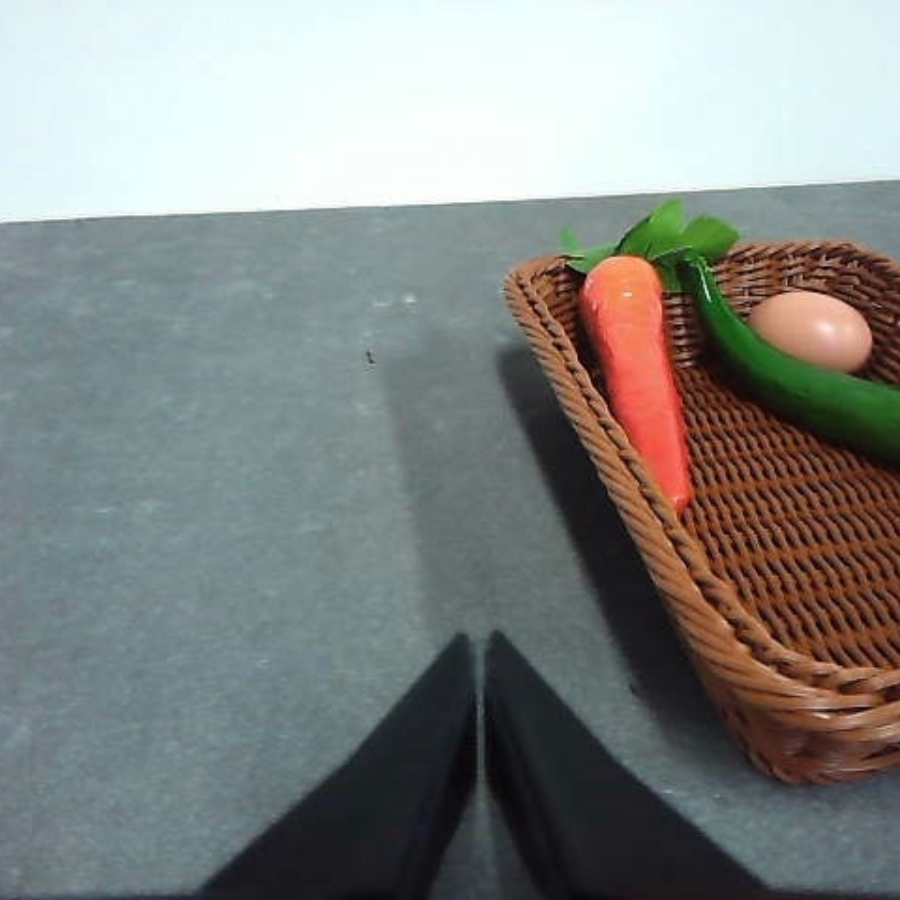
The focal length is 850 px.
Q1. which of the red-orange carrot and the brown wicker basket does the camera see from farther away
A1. the red-orange carrot

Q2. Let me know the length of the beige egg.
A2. around 2.3 inches

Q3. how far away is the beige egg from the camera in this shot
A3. around 16.0 inches

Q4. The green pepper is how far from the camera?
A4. around 14.5 inches

